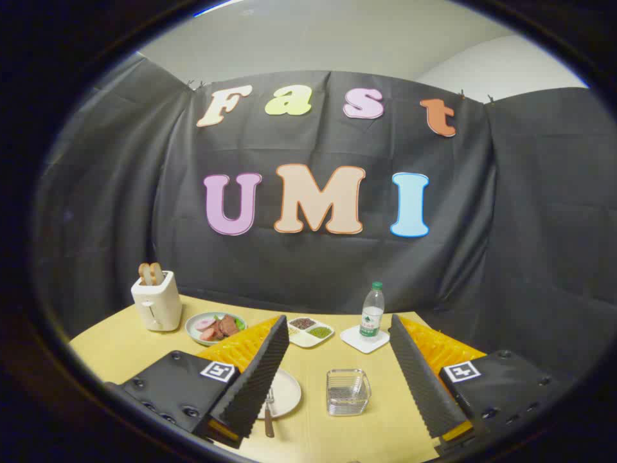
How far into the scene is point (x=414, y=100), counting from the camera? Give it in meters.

0.704 m

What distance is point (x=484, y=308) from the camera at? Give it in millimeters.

678 mm

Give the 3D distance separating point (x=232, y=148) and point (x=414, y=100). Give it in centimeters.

86.3 cm

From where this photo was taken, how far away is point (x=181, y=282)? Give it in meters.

0.910 m

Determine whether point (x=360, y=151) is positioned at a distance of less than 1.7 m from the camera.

yes

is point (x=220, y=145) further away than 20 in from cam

yes

